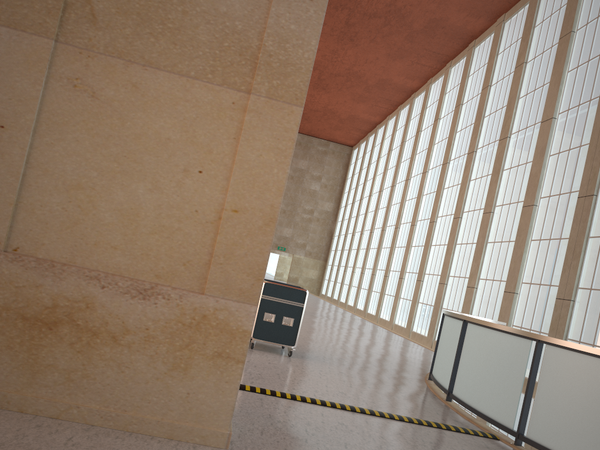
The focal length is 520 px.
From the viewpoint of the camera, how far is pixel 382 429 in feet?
23.4

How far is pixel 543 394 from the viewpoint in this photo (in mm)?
7628

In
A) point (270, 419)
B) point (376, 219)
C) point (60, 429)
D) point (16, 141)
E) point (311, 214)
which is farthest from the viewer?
point (311, 214)

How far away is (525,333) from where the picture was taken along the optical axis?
8.22m

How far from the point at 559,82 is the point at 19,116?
20898 mm

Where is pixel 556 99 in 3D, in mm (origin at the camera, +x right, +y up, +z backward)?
(10022, 4867, -20710)

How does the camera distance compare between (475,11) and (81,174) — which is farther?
(475,11)

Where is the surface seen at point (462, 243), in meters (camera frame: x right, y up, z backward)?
(8.11, -0.93, -26.00)

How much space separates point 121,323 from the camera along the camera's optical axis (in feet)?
16.5

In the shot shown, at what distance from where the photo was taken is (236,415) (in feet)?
20.5

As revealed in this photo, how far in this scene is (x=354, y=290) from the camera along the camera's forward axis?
44.7m

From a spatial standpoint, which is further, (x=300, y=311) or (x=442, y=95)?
(x=442, y=95)

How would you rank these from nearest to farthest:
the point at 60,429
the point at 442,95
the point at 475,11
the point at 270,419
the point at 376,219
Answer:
the point at 60,429
the point at 270,419
the point at 475,11
the point at 442,95
the point at 376,219

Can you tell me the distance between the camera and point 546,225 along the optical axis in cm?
1940

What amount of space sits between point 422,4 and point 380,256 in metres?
17.9

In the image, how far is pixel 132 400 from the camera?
499 centimetres

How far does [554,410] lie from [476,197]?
19.6 meters

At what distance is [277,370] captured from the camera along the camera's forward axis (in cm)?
954

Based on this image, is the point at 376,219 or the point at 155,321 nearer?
the point at 155,321

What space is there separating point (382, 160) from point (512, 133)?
22713 mm

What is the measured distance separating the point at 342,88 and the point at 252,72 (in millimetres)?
39607

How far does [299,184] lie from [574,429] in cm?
5375

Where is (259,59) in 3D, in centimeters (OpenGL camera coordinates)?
(-41, 165, -536)
